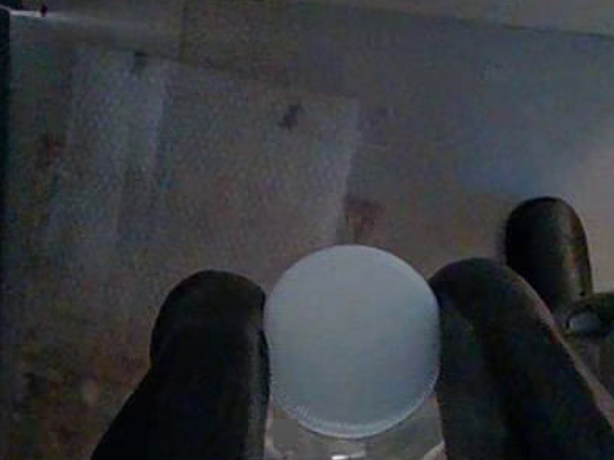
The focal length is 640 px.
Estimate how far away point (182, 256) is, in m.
0.68
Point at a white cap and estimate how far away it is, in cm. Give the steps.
Pixel: (352, 314)
Edges: (352, 245), (352, 437)
Size in pixels = 437 − 245 = 192 px
Actual size ≈ 3.0 cm
Distance = focal length × actual size ÷ size in pixels = 640 × 3.0 ÷ 192 = 10.0 cm
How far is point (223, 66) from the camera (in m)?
0.64
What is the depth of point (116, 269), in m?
0.71
